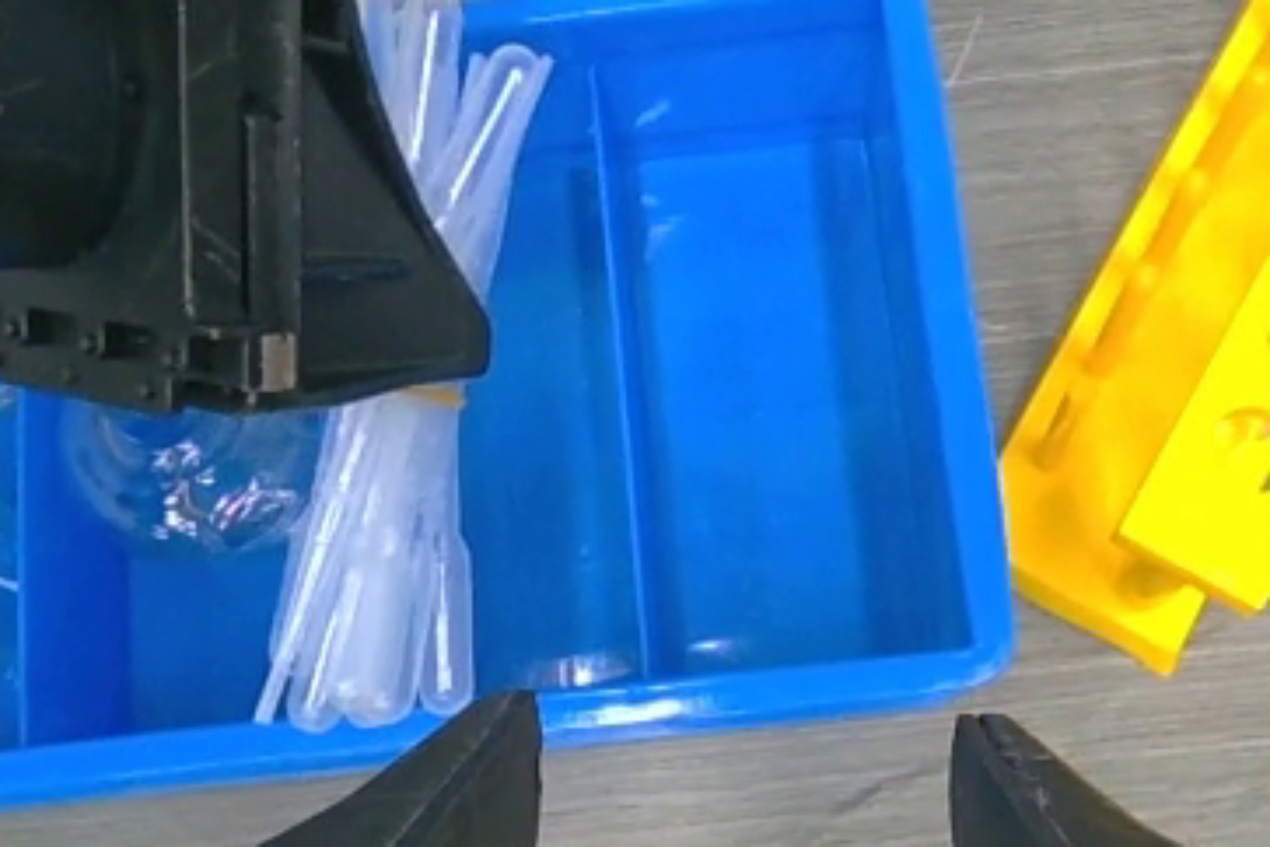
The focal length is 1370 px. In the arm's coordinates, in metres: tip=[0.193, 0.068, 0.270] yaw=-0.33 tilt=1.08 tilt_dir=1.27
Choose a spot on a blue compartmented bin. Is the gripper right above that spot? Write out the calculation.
Blue compartmented bin: at (732, 498)
Spot straight below the gripper: (802, 831)
Offset right in the picture ≈ -0.021 m
Offset up in the picture ≈ 0.101 m
Picture right, in the arm's axes = (cos(yaw), sin(yaw)) = (cos(-0.33), sin(-0.33)) = (0.946, -0.324)
Picture up, in the arm's axes = (-sin(yaw), cos(yaw)) = (0.324, 0.946)
Move = offset right × picture right + offset up × picture up = -0.021 × (0.946, -0.324) + 0.101 × (0.324, 0.946) = (0.013, 0.102) m
Goal = tip + move = (0.193, 0.068) + (0.013, 0.102) = (0.206, 0.170) m
Length of the move = √(0.013² + 0.102²) = 0.103 m
Lined up (within 0.02 m)? 0.103 ≥ 0.02, so no
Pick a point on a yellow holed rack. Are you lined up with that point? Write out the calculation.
Yellow holed rack: at (1173, 449)
Spot straight below the gripper: (802, 831)
Offset right in the picture ≈ 0.092 m
Offset up in the picture ≈ 0.089 m
Picture right, in the arm's axes = (cos(yaw), sin(yaw)) = (cos(-0.33), sin(-0.33)) = (0.946, -0.324)
Picture up, in the arm's axes = (-sin(yaw), cos(yaw)) = (0.324, 0.946)
Move = offset right × picture right + offset up × picture up = 0.092 × (0.946, -0.324) + 0.089 × (0.324, 0.946) = (0.116, 0.054) m
Goal = tip + move = (0.193, 0.068) + (0.116, 0.054) = (0.309, 0.122) m
Length of the move = √(0.116² + 0.054²) = 0.128 m
Lined up (within 0.02 m)? 0.128 ≥ 0.02, so no
